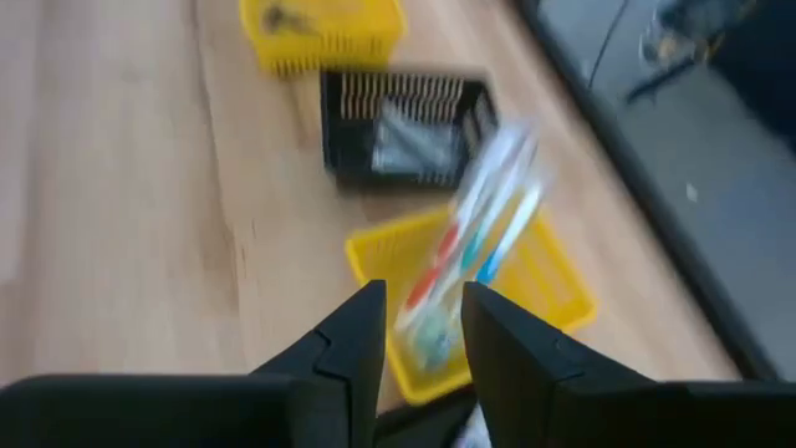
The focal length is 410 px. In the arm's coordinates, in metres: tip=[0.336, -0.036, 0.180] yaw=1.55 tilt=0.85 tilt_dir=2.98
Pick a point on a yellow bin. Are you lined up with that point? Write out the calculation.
Yellow bin: at (311, 35)
Spot straight below the gripper: (363, 384)
Gap right in the picture ≈ -0.065 m
Gap up in the picture ≈ 0.294 m
Picture right, in the arm's axes = (cos(yaw), sin(yaw)) = (cos(1.55), sin(1.55)) = (0.021, 1.000)
Picture up, in the arm's axes = (-sin(yaw), cos(yaw)) = (-1.000, 0.021)
Move = gap right · picture right + gap up · picture up = -0.065 · (0.021, 1.000) + 0.294 · (-1.000, 0.021) = (-0.295, -0.059) m
Target = tip + move = (0.336, -0.036) + (-0.295, -0.059) = (0.041, -0.095) m
Length of the move = √((-0.295)² + (-0.059)²) = 0.301 m
Lined up (within 0.02 m)? 0.301 ≥ 0.02, so no
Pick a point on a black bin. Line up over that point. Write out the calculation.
Black bin: at (435, 97)
Spot straight below the gripper: (363, 384)
Gap right in the picture ≈ 0.056 m
Gap up in the picture ≈ 0.254 m
Picture right, in the arm's axes = (cos(yaw), sin(yaw)) = (cos(1.55), sin(1.55)) = (0.021, 1.000)
Picture up, in the arm's axes = (-sin(yaw), cos(yaw)) = (-1.000, 0.021)
Move = gap right · picture right + gap up · picture up = 0.056 · (0.021, 1.000) + 0.254 · (-1.000, 0.021) = (-0.253, 0.061) m
Target = tip + move = (0.336, -0.036) + (-0.253, 0.061) = (0.083, 0.025) m
Length of the move = √((-0.253)² + 0.061²) = 0.260 m
Lined up already (within 0.02 m)? 0.260 ≥ 0.02, so no
